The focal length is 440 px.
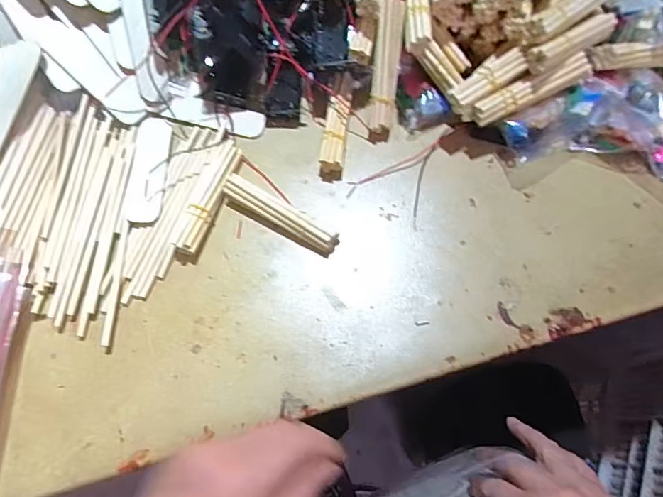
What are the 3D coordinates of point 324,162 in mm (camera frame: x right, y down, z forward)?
(-6, -72, 369)

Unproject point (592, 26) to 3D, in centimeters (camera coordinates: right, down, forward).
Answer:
(21.8, -18.6, 36.7)

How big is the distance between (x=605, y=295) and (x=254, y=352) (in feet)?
0.890

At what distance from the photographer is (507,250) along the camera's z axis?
355 mm

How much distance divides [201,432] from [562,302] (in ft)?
0.923

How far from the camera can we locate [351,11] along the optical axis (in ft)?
1.212

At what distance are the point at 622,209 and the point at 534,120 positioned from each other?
0.346 feet

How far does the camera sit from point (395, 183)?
377 millimetres

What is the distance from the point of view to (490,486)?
1.110ft

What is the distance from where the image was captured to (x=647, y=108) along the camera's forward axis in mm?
367

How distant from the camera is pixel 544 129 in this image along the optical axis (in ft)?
1.213

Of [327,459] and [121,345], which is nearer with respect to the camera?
[327,459]

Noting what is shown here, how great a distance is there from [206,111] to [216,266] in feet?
0.508

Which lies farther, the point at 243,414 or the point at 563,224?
the point at 563,224

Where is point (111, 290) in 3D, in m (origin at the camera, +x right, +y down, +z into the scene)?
(-0.171, 0.032, 0.341)

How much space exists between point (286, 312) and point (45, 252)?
0.642 ft

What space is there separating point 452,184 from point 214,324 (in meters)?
0.228

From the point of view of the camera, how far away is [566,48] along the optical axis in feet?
1.136

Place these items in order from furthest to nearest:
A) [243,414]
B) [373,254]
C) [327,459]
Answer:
[373,254] > [243,414] > [327,459]

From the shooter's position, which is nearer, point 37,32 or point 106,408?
point 106,408

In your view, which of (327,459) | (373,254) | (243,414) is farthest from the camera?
(373,254)

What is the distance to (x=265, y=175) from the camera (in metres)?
0.382

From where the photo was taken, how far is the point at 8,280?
1.036 ft
